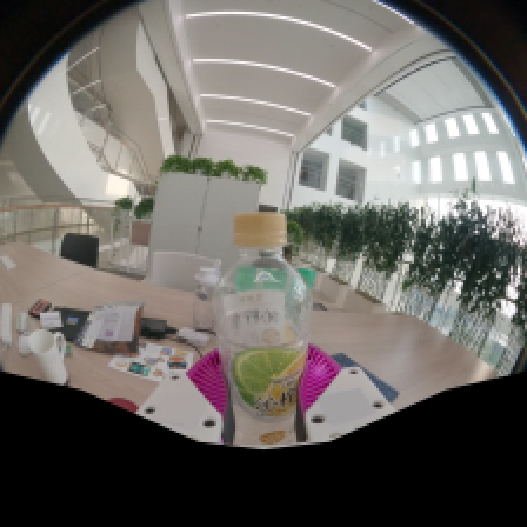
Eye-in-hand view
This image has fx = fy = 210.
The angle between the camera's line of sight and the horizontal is 10°.
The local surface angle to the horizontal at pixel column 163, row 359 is 1°.
